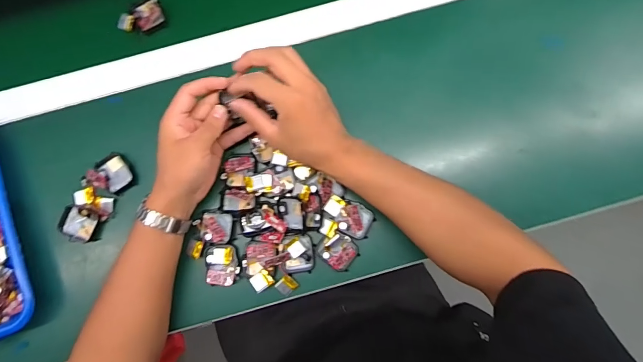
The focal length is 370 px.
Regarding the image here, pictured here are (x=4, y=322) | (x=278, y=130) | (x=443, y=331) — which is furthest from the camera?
(x=443, y=331)

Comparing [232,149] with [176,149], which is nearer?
[176,149]

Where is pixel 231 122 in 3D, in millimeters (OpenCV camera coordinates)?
(-102, -66, 417)

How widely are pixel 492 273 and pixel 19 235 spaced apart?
0.515 meters

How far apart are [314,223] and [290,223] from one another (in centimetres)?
2.9

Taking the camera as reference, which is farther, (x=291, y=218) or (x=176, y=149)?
(x=291, y=218)

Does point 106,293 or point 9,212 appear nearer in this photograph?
point 106,293

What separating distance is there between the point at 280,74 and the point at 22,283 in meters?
0.363

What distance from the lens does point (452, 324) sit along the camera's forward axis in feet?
1.748

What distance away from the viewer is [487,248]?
36.4 cm

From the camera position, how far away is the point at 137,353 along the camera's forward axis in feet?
1.239

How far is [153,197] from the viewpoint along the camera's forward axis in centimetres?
38.1

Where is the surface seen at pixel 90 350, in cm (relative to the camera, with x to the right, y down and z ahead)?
(-22.6, 16.5, 35.9)

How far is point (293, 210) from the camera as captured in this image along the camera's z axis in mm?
428

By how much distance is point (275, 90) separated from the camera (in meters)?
0.350

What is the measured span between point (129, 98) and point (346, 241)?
1.166 ft

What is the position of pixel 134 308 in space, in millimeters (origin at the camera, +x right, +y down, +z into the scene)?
(-192, 130, 376)

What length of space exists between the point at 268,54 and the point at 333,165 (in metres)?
0.127

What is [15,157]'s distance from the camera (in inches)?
16.89

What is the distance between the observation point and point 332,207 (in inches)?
16.64

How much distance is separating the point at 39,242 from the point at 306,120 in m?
0.348

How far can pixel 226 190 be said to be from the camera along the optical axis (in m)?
0.432

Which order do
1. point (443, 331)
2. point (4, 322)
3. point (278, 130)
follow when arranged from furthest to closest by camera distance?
point (443, 331), point (4, 322), point (278, 130)
